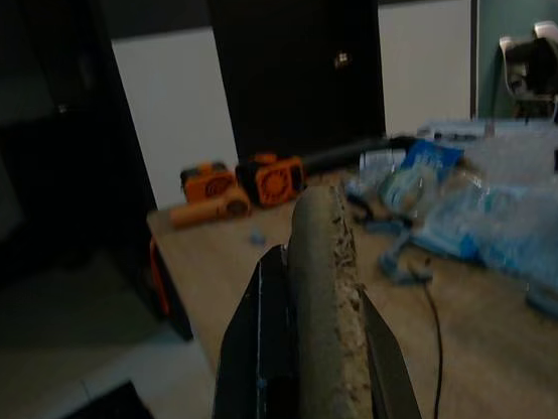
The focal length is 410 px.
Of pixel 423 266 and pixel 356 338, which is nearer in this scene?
pixel 356 338

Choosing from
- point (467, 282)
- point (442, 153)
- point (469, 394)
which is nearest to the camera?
point (469, 394)

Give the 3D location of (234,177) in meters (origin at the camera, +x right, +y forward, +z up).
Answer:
(-0.072, 0.654, 0.051)

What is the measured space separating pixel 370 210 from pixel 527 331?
24.9 centimetres

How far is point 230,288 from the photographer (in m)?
0.392

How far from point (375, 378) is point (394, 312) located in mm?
278

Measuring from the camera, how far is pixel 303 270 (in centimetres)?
7.5

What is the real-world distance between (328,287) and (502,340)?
0.897 feet

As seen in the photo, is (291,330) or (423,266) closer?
(291,330)

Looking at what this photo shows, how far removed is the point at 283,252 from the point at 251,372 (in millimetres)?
32

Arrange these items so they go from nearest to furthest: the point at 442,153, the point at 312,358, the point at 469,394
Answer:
the point at 312,358, the point at 469,394, the point at 442,153

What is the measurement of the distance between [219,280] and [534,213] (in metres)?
0.305

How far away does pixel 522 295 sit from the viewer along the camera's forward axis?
332 mm

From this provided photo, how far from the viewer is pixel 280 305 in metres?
0.079

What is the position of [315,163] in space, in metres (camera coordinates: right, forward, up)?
(0.065, 0.726, 0.081)

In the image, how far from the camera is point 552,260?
1.134ft

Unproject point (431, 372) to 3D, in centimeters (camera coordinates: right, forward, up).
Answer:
(9.8, 26.9, -10.5)

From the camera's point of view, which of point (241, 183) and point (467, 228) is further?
point (241, 183)

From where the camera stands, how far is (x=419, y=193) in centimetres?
48.1

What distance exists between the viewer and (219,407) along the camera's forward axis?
0.066 m

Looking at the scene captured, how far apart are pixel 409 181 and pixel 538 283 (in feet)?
0.590

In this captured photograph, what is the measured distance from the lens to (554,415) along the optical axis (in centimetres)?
23.3

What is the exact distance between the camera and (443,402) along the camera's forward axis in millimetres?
247
